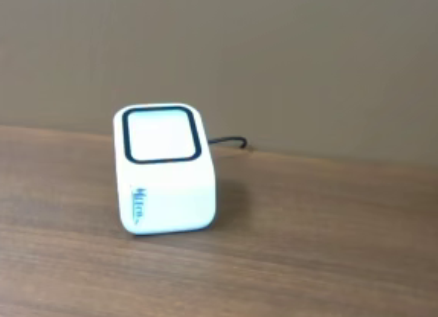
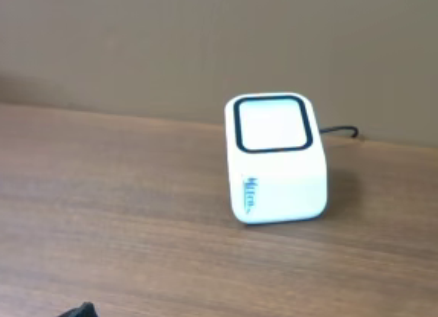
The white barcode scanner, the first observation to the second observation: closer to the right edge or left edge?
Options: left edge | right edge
right edge
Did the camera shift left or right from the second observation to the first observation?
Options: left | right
right
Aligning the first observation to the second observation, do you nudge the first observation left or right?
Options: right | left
right
